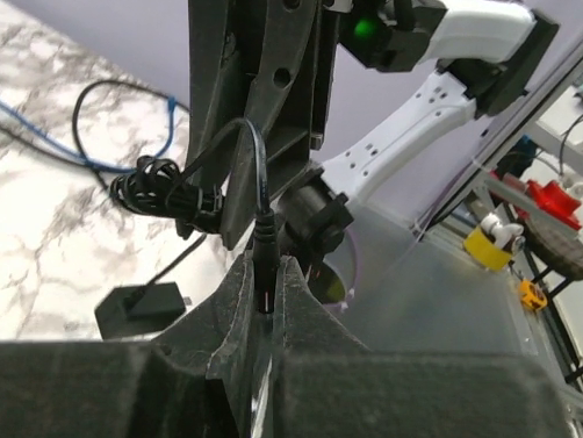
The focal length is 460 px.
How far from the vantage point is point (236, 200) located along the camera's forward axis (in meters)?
0.203

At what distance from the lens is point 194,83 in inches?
8.35

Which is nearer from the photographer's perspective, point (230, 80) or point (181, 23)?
point (230, 80)

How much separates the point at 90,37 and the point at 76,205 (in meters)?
0.420

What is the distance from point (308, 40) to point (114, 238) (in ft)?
1.320

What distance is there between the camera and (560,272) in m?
1.613

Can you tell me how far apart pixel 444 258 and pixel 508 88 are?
0.450 meters

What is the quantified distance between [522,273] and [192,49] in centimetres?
100.1

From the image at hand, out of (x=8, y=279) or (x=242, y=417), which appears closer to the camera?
(x=242, y=417)

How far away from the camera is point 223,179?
230 mm

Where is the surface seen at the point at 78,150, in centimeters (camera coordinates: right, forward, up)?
(-28.5, 60.2, 9.2)

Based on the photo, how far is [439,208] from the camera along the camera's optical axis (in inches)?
33.86

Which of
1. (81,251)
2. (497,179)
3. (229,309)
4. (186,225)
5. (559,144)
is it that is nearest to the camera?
(229,309)

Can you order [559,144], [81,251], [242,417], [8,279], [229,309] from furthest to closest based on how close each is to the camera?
[559,144] > [81,251] > [8,279] > [229,309] > [242,417]

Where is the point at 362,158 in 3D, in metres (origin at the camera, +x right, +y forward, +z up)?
(0.086, 0.546, 0.073)

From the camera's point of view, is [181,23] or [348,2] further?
[181,23]

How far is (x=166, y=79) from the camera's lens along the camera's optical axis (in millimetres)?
822

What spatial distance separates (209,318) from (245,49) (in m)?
0.169

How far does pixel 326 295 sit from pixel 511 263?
0.580m

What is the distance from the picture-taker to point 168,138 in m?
0.720

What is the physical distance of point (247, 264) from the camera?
5.21 inches

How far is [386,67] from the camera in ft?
1.092

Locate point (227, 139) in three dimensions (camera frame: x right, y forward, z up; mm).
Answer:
(-32, 222, 39)
